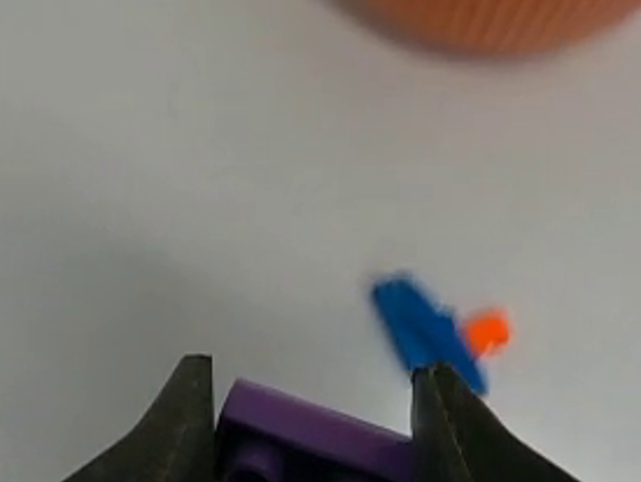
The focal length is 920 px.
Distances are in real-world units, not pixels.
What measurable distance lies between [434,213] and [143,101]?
0.109 meters

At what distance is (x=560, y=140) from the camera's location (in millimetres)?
321

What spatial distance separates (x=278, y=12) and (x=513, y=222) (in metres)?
0.112

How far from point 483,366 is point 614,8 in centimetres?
12.1

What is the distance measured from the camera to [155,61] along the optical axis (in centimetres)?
32.6

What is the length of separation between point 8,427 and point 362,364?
0.388 feet

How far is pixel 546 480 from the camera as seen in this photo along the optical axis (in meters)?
0.089

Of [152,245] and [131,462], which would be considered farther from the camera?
[152,245]

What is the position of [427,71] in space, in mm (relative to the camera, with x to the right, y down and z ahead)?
(38, -60, 325)

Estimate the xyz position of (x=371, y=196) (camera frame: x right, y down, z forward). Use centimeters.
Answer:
(1.8, -1.5, 31.6)

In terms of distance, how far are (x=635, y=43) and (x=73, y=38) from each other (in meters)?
0.201

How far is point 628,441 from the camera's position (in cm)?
30.0

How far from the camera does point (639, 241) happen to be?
12.35 inches

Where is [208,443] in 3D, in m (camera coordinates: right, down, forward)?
(-0.014, 0.025, 0.113)

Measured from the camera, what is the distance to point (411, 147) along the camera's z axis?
32.0cm

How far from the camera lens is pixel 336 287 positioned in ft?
1.018

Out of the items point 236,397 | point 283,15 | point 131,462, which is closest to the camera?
point 131,462

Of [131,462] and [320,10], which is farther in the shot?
[320,10]

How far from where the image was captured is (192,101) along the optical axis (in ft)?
1.059

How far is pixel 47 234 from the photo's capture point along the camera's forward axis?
314 millimetres

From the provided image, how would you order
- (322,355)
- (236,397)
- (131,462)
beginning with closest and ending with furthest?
(131,462) → (236,397) → (322,355)

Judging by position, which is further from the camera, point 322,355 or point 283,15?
point 283,15

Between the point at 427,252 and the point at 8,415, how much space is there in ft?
0.491
